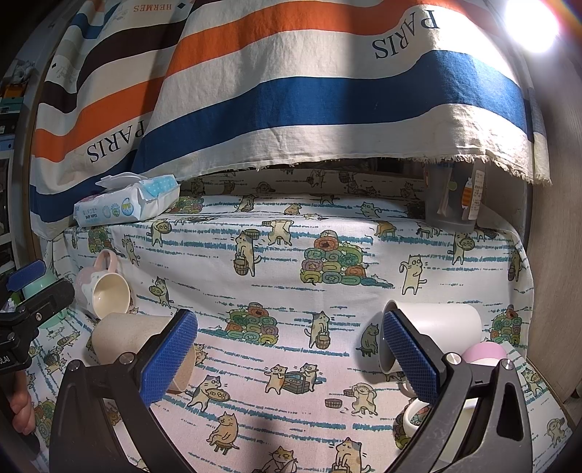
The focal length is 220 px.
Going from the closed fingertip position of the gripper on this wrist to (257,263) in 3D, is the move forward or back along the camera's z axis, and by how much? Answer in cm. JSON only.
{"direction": "forward", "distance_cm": 12.5}

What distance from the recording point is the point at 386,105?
0.719 ft

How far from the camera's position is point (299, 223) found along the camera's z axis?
0.800 feet

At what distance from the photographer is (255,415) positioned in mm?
158

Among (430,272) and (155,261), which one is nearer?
(430,272)

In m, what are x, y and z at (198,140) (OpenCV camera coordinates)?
(-0.144, -0.163, 0.299)

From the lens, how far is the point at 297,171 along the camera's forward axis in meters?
0.374

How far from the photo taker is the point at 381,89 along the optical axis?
0.214m

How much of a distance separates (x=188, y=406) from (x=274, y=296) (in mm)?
164

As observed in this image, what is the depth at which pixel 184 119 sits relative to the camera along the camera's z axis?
273 millimetres

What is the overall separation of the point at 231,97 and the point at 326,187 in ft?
0.717

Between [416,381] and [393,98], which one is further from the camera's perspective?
[393,98]

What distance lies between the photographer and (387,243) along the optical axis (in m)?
0.230

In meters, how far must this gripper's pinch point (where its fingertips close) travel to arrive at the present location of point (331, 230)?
0.126

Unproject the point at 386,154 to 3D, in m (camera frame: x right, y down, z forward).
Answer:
(0.118, -0.112, 0.244)

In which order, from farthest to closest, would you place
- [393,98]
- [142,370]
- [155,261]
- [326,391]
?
[155,261], [393,98], [326,391], [142,370]

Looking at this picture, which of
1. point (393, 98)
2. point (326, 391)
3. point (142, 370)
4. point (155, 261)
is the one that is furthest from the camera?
point (155, 261)

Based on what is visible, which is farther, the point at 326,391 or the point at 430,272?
the point at 430,272

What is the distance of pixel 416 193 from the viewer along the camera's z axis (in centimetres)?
34.9

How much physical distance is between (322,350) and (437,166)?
0.262 m

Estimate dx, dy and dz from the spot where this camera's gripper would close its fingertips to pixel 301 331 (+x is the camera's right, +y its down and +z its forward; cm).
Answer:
(1.2, 7.4, 14.2)

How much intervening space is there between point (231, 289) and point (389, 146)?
0.266 meters

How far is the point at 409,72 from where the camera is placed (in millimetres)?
176

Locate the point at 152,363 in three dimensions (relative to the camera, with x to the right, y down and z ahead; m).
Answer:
(-0.050, 0.042, 0.061)

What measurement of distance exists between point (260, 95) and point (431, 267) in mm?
294

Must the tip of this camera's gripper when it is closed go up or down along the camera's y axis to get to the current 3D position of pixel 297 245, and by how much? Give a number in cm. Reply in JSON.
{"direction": "up", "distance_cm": 3.7}

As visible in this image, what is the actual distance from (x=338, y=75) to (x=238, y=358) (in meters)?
0.367
